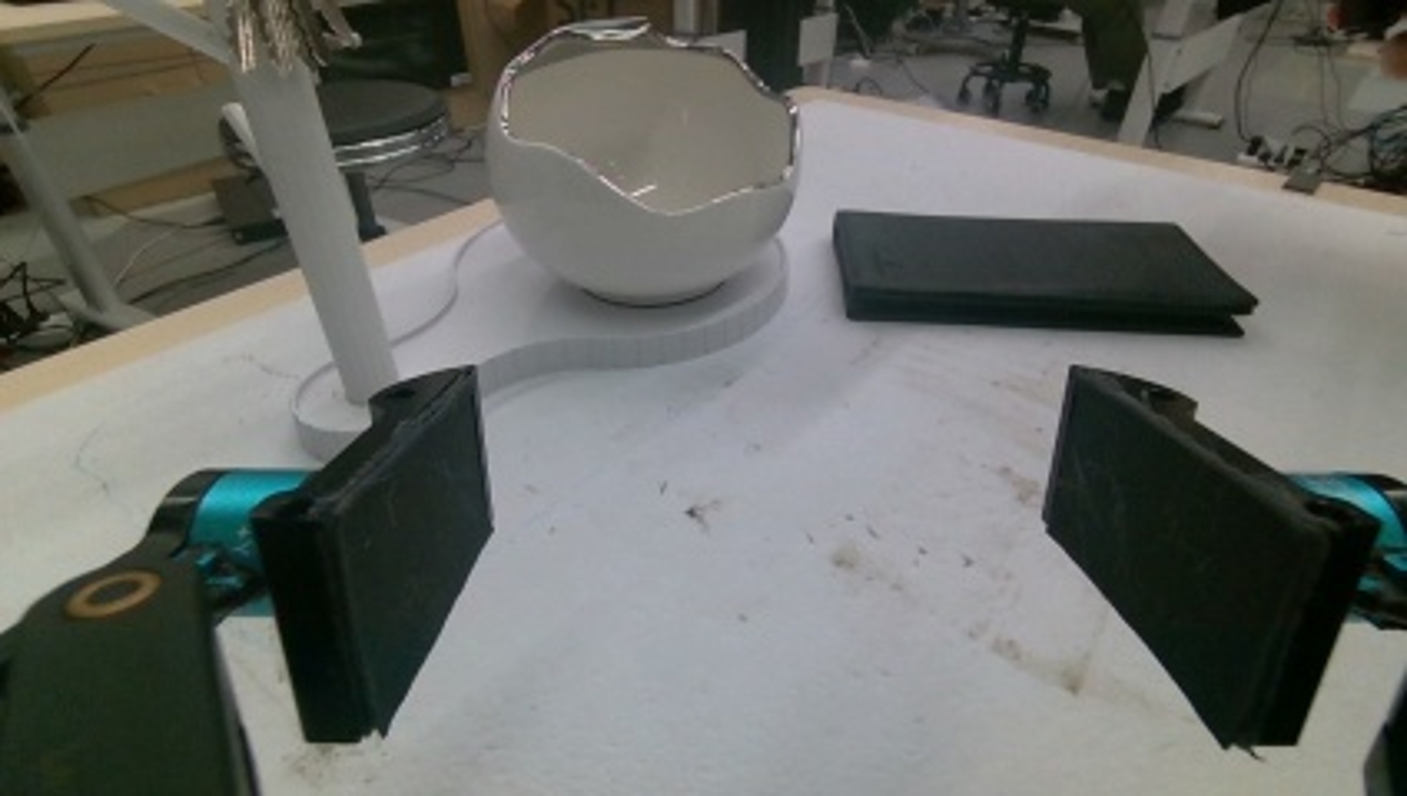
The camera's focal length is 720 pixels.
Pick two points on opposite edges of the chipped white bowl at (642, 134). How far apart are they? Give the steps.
Real size ~ 12.6 cm
Edges: (492, 112), (785, 217)
Size in the image = sqrt((785 - 492)**2 + (217 - 112)**2) = 311 px
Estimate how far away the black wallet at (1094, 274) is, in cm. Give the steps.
Real size ~ 18.8 cm
Edges: (842, 264), (1233, 280)
Size in the image = sqrt((1233 - 842)**2 + (280 - 264)**2) = 391 px
Depth = focal length * real size / size in the image = 720 * 18.8 / 391 = 34.6 cm
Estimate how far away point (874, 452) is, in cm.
26.8
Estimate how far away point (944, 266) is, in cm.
35.1
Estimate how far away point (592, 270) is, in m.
0.29
